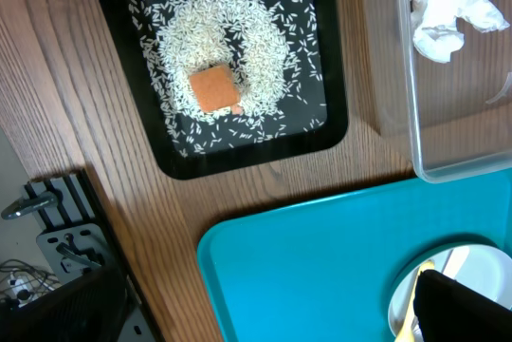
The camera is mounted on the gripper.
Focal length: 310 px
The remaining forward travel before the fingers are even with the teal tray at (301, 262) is 23 centimetres.
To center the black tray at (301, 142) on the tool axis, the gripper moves 3 centimetres right and 4 centimetres down.
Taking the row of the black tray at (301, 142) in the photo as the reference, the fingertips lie below it.
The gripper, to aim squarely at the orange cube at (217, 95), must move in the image up.
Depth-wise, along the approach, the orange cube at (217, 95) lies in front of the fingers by 21 centimetres.
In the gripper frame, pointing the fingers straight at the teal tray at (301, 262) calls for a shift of 4 centimetres right and 20 centimetres down.
